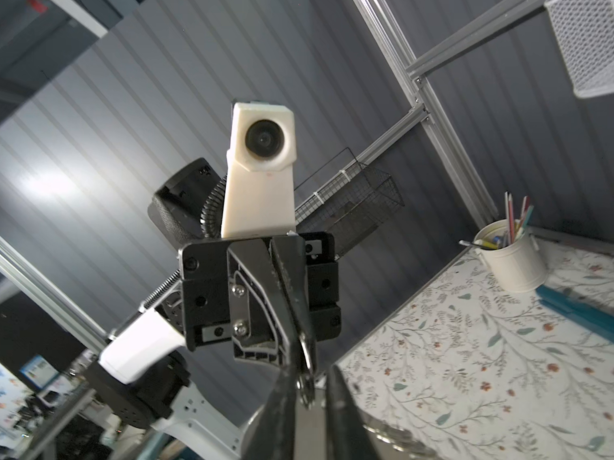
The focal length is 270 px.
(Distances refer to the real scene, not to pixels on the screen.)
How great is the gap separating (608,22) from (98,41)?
0.84m

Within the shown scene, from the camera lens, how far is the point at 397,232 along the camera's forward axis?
2.604ft

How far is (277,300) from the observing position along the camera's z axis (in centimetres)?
11.6

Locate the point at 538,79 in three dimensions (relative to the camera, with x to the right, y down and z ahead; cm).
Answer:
(40.1, -24.3, 45.9)

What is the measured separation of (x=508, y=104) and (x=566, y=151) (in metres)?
0.13

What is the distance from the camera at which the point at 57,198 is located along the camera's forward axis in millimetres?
640

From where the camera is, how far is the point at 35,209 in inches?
25.15

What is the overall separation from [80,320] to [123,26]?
26.18 inches

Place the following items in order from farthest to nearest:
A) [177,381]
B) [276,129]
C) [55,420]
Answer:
[55,420], [177,381], [276,129]

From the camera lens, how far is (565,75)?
422 millimetres

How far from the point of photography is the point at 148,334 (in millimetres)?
325

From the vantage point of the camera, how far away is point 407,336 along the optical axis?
67.7cm

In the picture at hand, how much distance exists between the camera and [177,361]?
45.3 centimetres

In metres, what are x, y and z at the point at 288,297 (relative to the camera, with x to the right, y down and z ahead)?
(-0.008, 0.028, 0.119)

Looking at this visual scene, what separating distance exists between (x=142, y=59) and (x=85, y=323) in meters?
0.62

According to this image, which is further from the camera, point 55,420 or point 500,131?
point 55,420

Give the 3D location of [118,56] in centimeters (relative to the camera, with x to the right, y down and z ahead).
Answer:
(-41.7, -36.3, 60.3)

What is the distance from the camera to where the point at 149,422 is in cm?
39.6

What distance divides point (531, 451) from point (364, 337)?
47.7 centimetres

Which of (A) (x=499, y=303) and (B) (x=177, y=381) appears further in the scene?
(A) (x=499, y=303)

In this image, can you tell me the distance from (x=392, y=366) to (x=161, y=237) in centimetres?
63.3

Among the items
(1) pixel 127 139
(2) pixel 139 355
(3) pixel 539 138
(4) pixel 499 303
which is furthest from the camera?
(1) pixel 127 139

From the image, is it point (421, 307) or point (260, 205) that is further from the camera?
point (421, 307)
